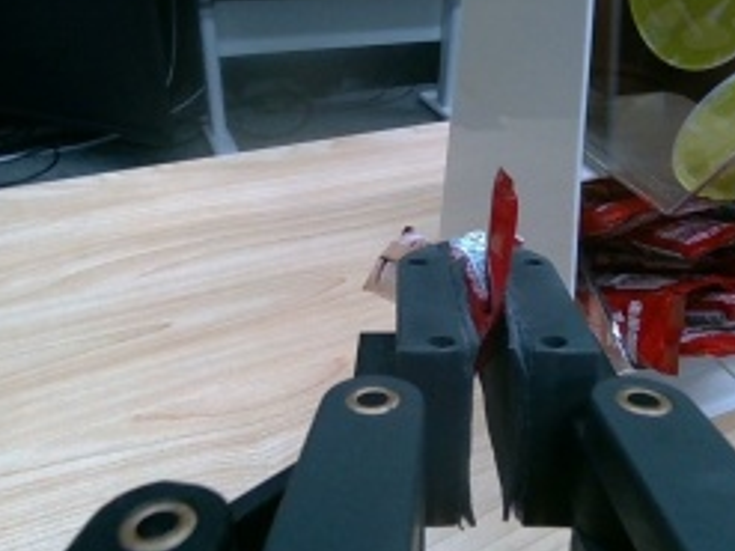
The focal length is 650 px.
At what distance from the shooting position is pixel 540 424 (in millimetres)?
80

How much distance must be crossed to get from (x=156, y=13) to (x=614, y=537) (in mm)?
1595

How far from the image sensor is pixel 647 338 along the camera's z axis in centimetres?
21.5

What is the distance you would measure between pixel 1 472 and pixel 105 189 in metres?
0.225

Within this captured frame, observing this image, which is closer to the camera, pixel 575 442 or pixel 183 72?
pixel 575 442

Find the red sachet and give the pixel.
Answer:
(501,242)

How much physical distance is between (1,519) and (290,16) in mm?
1704

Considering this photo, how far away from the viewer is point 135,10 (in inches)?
56.72

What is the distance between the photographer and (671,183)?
19.4cm

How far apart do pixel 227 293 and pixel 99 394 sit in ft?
0.287

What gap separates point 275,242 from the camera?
406 mm

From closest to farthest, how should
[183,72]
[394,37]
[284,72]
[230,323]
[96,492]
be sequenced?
1. [96,492]
2. [230,323]
3. [183,72]
4. [394,37]
5. [284,72]

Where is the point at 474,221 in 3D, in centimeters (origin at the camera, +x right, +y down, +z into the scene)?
(5.0, -2.5, 29.6)

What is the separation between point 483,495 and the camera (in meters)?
0.267

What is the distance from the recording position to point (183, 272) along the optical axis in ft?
1.240

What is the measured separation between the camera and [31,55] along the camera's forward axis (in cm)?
156.4

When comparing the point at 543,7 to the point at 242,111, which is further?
the point at 242,111

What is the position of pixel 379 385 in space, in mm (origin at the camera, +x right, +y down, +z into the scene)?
(2, 13, 75)
